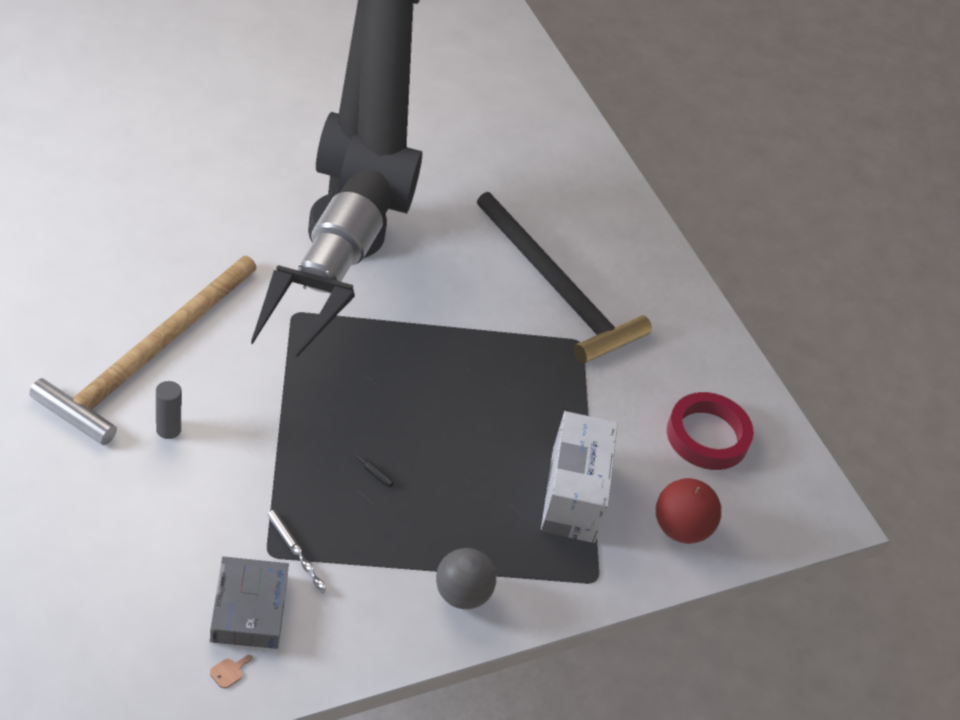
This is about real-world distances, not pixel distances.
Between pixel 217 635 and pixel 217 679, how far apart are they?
0.152 feet

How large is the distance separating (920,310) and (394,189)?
194.2 centimetres

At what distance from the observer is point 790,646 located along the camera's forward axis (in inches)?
109.38

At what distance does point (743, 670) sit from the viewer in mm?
2729

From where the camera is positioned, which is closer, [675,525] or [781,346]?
[675,525]

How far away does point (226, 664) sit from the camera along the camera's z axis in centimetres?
158.8

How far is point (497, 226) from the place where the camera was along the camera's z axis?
6.821 feet

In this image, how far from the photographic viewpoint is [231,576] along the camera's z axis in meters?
1.631

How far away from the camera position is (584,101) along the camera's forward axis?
7.560 feet

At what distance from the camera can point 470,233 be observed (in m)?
2.076

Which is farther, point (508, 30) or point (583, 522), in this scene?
point (508, 30)

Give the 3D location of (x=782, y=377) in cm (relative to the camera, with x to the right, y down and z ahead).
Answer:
(64.2, 3.7, 322.2)

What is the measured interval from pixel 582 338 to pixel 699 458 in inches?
9.27

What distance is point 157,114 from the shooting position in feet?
7.016

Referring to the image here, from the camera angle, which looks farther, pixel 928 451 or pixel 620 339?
pixel 928 451

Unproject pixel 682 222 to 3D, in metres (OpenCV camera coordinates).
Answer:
(0.466, -0.317, 3.498)

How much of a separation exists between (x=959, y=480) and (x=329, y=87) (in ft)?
5.316
